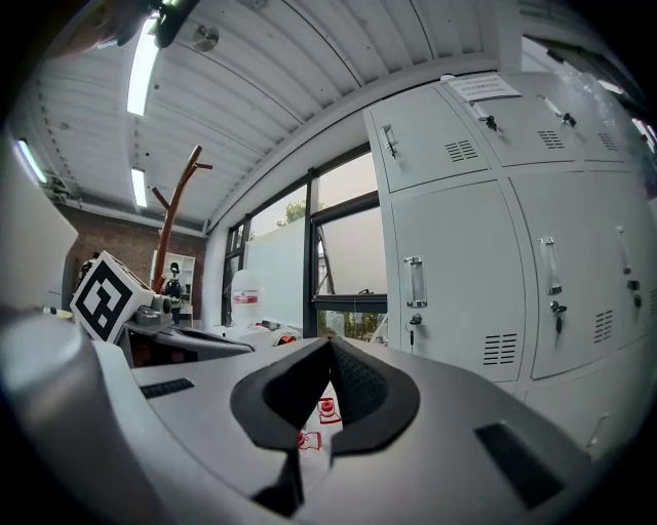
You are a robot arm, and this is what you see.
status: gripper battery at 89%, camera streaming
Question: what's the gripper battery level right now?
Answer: the gripper battery is at 89%.

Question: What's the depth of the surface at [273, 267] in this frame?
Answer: 6.4 feet.

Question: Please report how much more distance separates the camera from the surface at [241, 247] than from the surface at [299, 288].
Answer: 3.3 feet.

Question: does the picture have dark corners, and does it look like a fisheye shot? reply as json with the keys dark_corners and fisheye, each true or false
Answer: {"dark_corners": true, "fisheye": true}

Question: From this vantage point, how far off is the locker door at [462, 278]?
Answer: 0.8 feet.

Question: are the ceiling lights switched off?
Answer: no, the ceiling lights are on.

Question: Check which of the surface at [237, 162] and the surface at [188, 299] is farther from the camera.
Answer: The surface at [188, 299].

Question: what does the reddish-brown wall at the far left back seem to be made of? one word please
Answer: brick

